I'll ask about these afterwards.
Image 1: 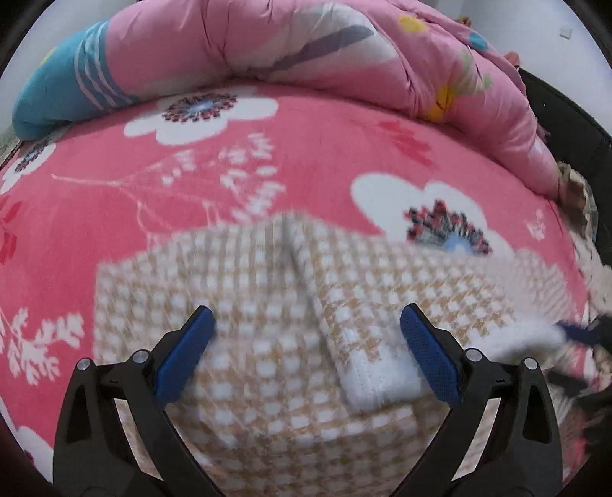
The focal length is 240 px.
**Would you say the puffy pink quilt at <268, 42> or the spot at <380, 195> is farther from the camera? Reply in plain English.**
The more distant is the puffy pink quilt at <268, 42>.

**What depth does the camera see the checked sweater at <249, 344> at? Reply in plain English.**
Looks like 10.8 cm.

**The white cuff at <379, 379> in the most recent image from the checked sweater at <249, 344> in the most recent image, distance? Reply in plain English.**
~6.4 cm

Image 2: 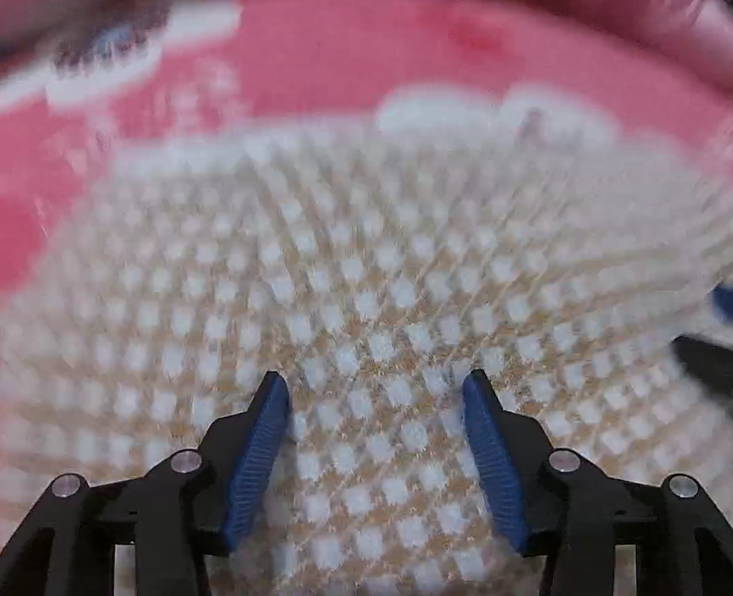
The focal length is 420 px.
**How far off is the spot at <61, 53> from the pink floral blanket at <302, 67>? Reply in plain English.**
I get 26.1 cm.

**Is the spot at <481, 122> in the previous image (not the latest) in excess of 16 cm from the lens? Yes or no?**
Yes

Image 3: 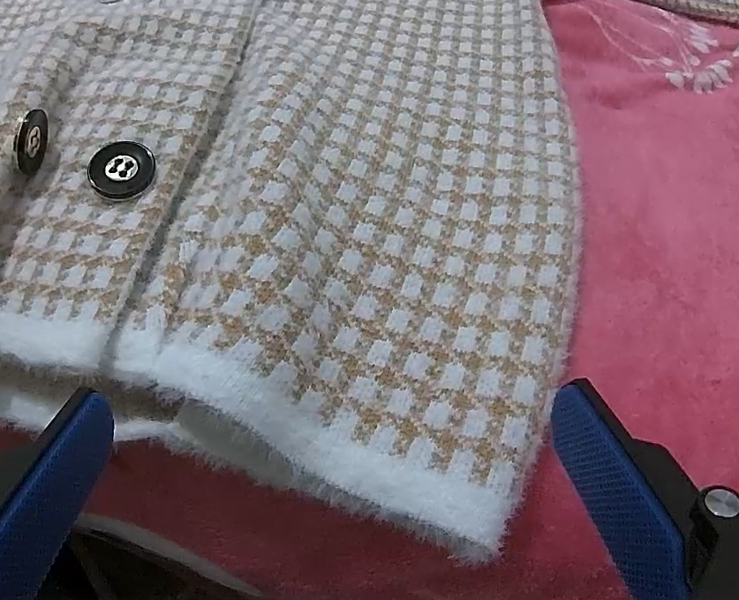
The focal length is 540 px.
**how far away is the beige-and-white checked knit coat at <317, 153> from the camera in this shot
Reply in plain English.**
Close to 20.9 cm.

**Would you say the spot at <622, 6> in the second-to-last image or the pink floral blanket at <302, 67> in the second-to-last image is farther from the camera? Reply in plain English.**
the spot at <622, 6> in the second-to-last image

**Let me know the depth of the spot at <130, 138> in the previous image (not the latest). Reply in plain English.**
Roughly 21.8 cm.

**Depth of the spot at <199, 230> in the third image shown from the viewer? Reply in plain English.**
Close to 18.3 cm.

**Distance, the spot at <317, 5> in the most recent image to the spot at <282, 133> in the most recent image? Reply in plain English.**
I get 13.0 cm.

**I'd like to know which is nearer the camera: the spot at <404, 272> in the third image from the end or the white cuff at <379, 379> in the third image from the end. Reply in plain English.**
It's the white cuff at <379, 379> in the third image from the end.

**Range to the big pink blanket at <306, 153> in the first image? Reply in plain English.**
25.2 cm.

